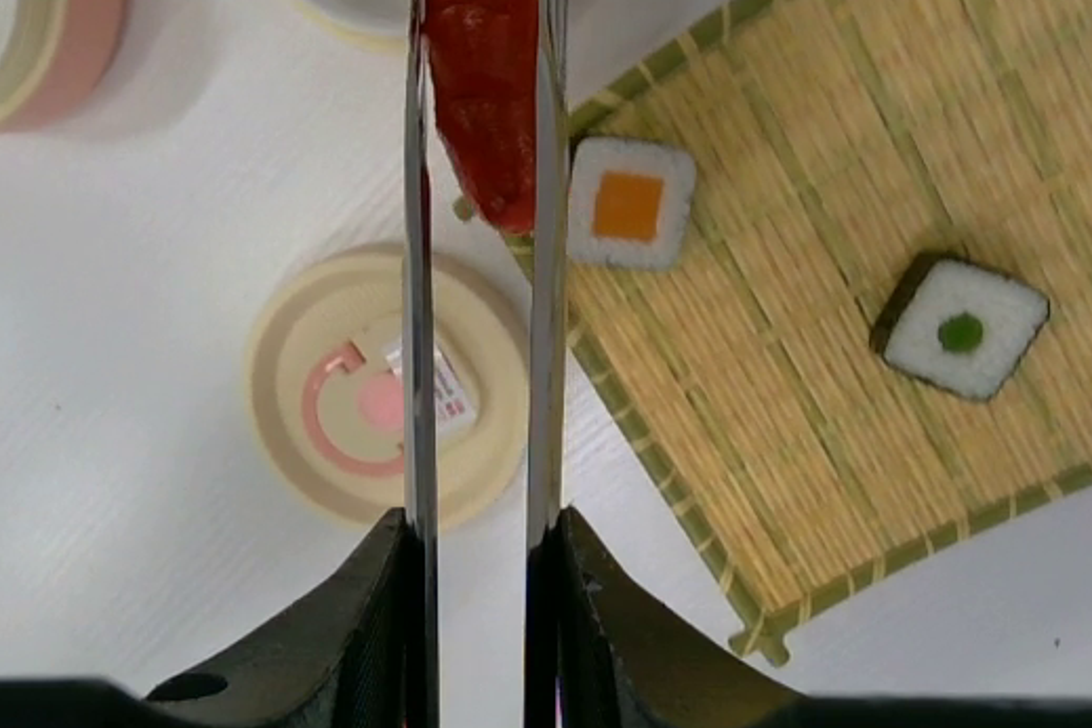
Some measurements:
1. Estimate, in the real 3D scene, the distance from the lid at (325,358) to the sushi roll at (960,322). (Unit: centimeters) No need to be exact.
22 centimetres
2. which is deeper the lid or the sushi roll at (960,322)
the lid
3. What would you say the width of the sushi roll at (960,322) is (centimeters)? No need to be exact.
4 centimetres
